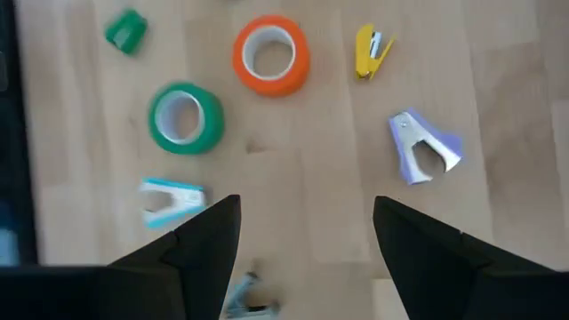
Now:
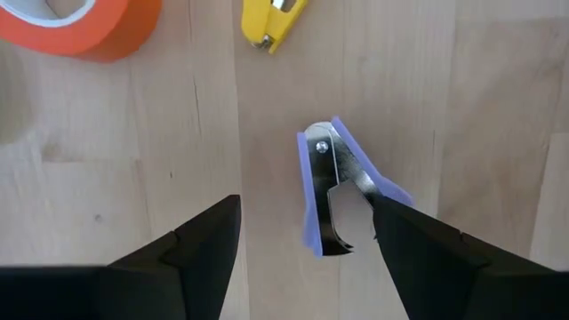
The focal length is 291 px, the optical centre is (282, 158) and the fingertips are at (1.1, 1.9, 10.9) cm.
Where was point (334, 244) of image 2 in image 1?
[419, 176]
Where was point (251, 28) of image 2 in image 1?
[361, 68]
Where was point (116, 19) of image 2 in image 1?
[297, 74]
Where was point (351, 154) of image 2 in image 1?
[422, 126]
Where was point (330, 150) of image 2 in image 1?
[409, 126]
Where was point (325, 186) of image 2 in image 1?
[410, 144]
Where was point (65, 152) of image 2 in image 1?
[258, 147]
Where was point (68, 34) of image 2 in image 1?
[274, 83]
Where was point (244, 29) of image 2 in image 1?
[358, 70]
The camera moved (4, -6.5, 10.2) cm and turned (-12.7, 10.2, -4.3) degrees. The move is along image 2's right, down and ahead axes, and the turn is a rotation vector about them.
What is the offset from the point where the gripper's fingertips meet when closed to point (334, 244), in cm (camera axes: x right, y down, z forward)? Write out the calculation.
In image 1: (419, 176)
Lens distortion: small
Without the rotation = (419, 176) rotated by (12.7, -10.2, 4.3) degrees = (361, 120)
Parallax in y = 120 - 244 = -124 px
Pixels from centre = 120 - 158 = -38 px
Depth = (focal length × move down - pixels from centre × move ahead) / parallax = (291 × (-6.5) - (-38) × 10.2) / (-124) = (-1891.5 - (-387.6)) / (-124) = -1503.9 / (-124) = 12.1 cm
Right of the camera = (x - centre x) × depth / focal length = (334 - 282) × 12.1 / 291 = 2.2 cm
Down from the camera = (y - centre y) × depth / focal length = (244 - 158) × 12.1 / 291 = 3.6 cm
From the fingertips = (right, down, depth) - fingertips = (2.2, 3.6, 12.1) - (1.1, 1.9, 10.9) = (1.1, 1.7, 1.2) cm
Is that point where the fingertips would close? no
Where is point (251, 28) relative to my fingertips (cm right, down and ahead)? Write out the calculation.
In image 1: (361, 68)
Lens distortion: small
Without the rotation = (361, 68) rotated by (12.7, -10.2, 4.3) degrees = (322, 0)
Parallax in x = 322 - 251 = 71 px
Pixels from centre = 322 - 282 = 40 px
Depth = (focal length × move right - pixels from centre × move ahead) / parallax = (291 × 4 - 40 × 10.2) / 71 = (1164 - 408) / 71 = 756 / 71 = 10.6 cm
Right of the camera = (x - centre x) × depth / focal length = (251 - 282) × 10.6 / 291 = -1.1 cm
Down from the camera = (y - centre y) × depth / focal length = (28 - 158) × 10.6 / 291 = -4.7 cm
From the fingertips = (right, down, depth) - fingertips = (-1.1, -4.7, 10.6) - (1.1, 1.9, 10.9) = (-2.2, -6.6, -0.3) cm
Is that point where the fingertips would close? no
